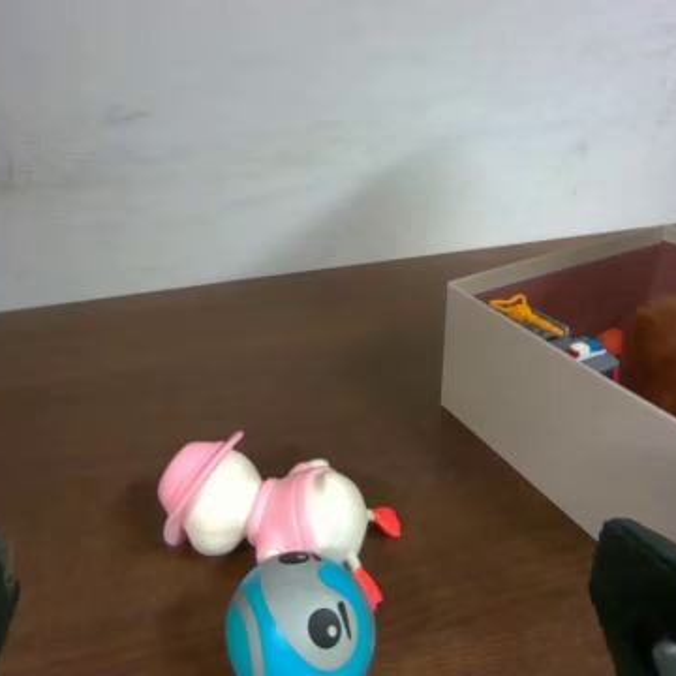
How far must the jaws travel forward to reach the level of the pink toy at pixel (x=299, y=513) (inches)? Approximately 5.9in.
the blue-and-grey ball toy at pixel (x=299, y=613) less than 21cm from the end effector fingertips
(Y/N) Y
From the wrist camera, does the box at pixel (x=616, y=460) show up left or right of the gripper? It's right for the box at pixel (x=616, y=460).
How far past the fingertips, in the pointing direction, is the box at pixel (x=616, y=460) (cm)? It's 16.0cm.
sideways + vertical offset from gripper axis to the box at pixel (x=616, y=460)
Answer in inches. Aligning the claw with the box at pixel (x=616, y=460) in the gripper's own frame takes 5.7in to the right and 4.1in down.
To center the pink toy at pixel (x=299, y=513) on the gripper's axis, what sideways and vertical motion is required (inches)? The gripper should go 0.2in to the left and 4.9in down.
